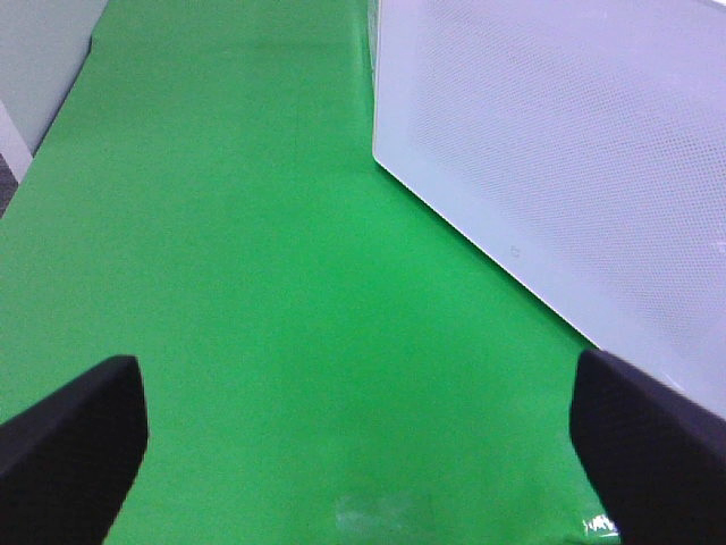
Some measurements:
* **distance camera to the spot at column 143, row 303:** 44.6 cm.
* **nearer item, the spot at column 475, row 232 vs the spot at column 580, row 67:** The spot at column 580, row 67.
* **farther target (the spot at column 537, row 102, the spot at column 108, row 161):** The spot at column 108, row 161.
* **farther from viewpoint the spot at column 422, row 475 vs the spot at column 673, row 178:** The spot at column 422, row 475.
